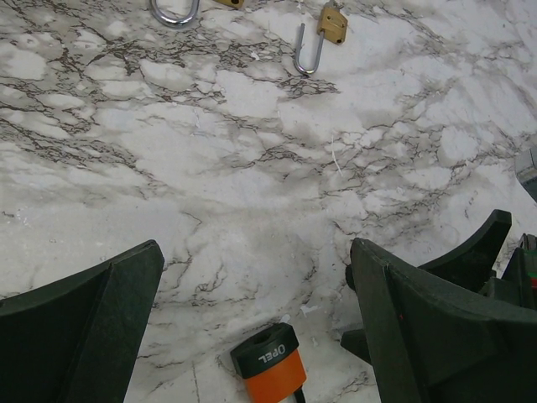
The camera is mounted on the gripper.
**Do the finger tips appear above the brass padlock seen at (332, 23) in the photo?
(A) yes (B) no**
B

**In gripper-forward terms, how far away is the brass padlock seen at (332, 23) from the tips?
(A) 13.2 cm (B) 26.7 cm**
B

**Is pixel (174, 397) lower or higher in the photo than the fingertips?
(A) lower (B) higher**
A

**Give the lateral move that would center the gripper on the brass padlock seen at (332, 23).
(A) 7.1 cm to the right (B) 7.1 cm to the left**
A

